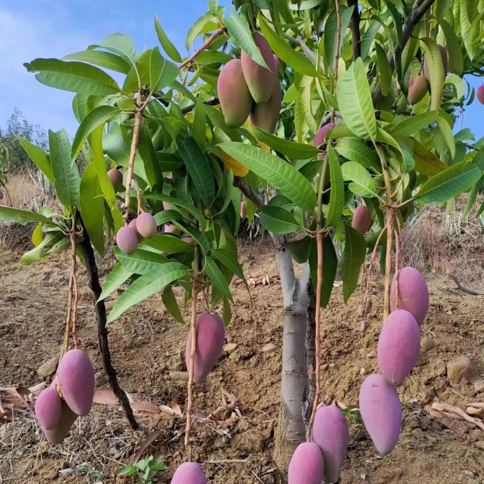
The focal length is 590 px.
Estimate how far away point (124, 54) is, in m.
0.97
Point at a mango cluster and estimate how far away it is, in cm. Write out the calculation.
Location: (394, 359)
Edges: (378, 452), (414, 270)
Size in pixels = sqrt((414 - 378)^2 + (452 - 270)^2) = 186 px
True size: about 24.6 cm
Distance from the camera = focal length * true size / size in pixels = 590 * 24.6 / 186 = 78.0 cm
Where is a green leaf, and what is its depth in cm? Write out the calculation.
Location: (274, 172)
Edges: (226, 141), (315, 202)
Size in pixels = sqrt((315 - 226)^2 + (202 - 141)^2) = 108 px
True size: about 16.2 cm
Distance from the camera = focal length * true size / size in pixels = 590 * 16.2 / 108 = 88.5 cm
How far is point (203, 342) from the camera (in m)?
0.90
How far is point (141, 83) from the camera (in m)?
0.95
